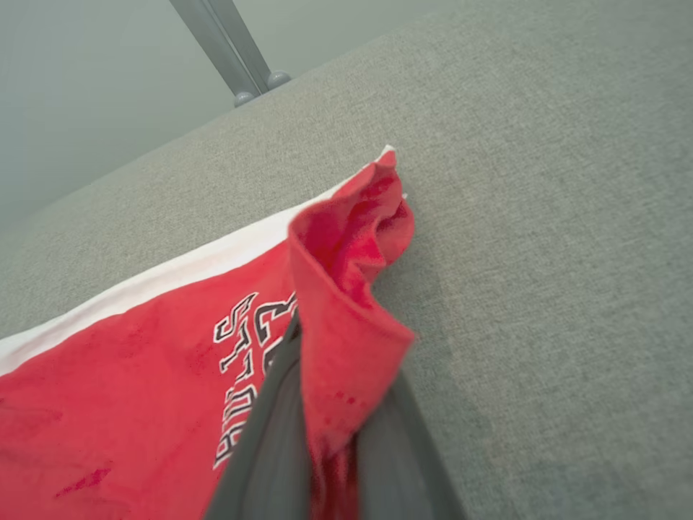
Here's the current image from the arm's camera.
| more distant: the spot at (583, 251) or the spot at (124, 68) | spot at (124, 68) |
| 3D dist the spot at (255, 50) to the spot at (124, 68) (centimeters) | 20.1 |
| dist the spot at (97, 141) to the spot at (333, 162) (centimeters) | 58.8 |
